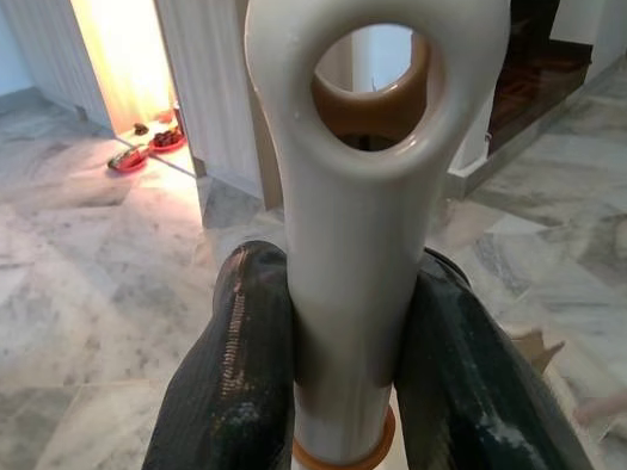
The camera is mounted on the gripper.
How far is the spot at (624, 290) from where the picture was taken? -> About 114.1 centimetres.
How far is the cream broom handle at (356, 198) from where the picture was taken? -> About 6.2 centimetres.
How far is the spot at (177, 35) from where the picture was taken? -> About 140.9 centimetres.
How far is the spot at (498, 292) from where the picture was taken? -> About 115.9 centimetres.
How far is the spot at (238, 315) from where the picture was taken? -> About 7.0 centimetres.
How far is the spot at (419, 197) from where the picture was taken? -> About 6.4 centimetres.
